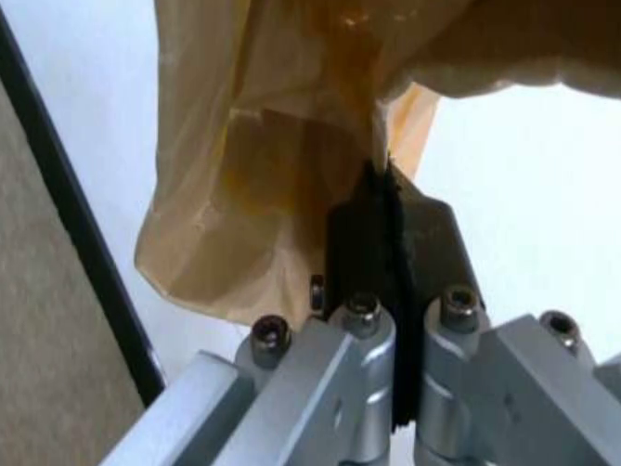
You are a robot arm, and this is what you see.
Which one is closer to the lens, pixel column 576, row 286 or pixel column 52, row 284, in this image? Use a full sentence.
Pixel column 576, row 286 and pixel column 52, row 284 differ in depth, and the closer of them is pixel column 576, row 286.
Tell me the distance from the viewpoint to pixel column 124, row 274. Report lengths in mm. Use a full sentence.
The camera sees pixel column 124, row 274 at a depth of 680 mm.
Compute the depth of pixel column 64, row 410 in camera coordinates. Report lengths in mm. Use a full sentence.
The estimated depth of pixel column 64, row 410 from the camera is 612 mm.
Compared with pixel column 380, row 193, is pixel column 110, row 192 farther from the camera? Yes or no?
yes
